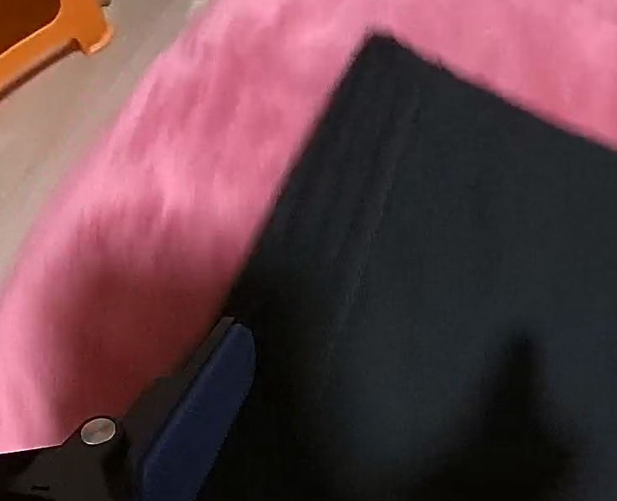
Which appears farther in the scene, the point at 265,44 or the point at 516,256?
the point at 265,44

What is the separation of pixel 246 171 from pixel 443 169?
6.8 centimetres

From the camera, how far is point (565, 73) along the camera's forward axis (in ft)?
0.651

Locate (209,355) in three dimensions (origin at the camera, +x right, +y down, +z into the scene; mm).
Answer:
(-21, 22, 105)

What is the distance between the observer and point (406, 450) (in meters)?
0.138

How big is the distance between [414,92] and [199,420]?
14.0cm

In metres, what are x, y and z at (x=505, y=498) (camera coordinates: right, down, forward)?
(0.054, 0.077, 0.135)

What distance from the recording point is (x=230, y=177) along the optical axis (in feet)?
0.569

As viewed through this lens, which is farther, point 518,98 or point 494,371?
point 518,98

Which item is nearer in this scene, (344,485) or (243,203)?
(344,485)

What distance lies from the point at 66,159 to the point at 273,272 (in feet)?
1.976

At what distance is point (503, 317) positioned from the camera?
15.4cm

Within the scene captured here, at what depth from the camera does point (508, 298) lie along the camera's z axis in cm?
15.6

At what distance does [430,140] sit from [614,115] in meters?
0.095

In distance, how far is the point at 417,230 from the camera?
0.162 metres

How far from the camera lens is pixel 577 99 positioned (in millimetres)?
194

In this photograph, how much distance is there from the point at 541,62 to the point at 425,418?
16.0 cm

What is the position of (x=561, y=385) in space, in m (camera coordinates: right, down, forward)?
(0.078, 0.045, 0.147)

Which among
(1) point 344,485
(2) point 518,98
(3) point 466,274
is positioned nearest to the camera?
(1) point 344,485

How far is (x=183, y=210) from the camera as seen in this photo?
0.554ft

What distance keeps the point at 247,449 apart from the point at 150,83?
13.6cm

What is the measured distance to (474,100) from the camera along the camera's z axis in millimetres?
183

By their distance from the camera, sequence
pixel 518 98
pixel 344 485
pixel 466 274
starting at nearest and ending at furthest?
pixel 344 485, pixel 466 274, pixel 518 98
